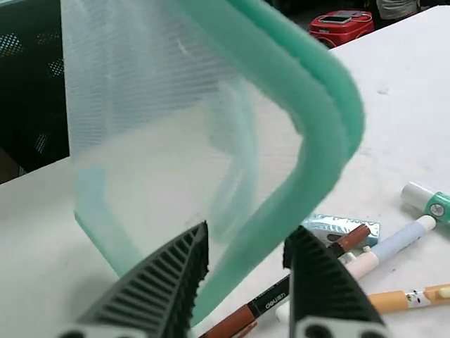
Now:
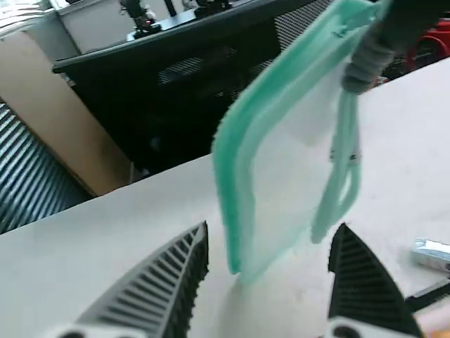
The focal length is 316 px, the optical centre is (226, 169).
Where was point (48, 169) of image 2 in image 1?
out of view
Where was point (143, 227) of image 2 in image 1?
[29, 241]
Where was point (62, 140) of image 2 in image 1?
out of view
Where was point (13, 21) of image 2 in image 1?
out of view
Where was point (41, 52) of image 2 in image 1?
out of view
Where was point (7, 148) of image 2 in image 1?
out of view
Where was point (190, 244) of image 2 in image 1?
on the gripper
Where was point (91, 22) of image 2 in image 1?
out of view
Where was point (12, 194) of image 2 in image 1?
out of view
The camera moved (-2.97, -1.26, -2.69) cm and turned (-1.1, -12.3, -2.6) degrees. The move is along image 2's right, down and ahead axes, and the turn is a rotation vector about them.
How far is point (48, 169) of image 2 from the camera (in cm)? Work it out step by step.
Match in image 1: out of view, so can't triangulate
Depth by eye ≈ 103.5 cm
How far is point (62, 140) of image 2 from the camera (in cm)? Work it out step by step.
Match in image 1: out of view, so can't triangulate
Depth by eye ≈ 108.6 cm
